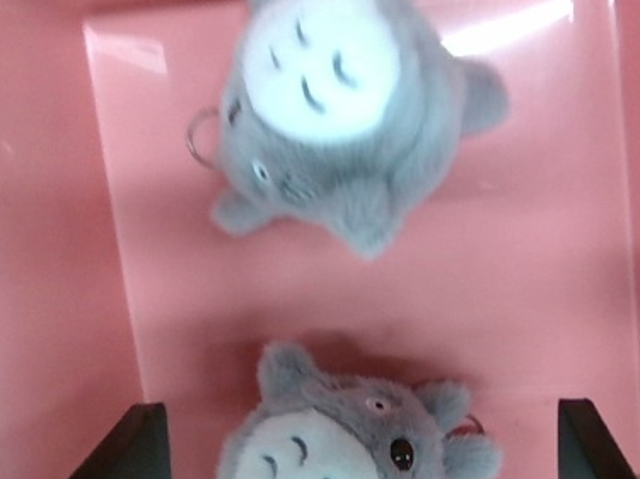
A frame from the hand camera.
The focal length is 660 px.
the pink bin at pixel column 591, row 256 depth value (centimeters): 27.7
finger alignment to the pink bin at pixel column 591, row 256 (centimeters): 8.9 right, 1.1 up
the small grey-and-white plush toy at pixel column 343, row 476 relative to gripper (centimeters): 1.0 left, 5.2 down, 5.8 forward
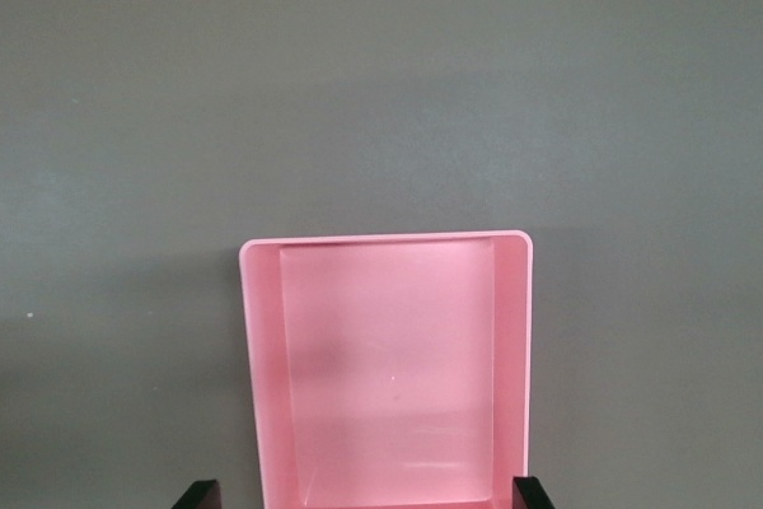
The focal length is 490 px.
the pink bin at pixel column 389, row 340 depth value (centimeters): 51.9
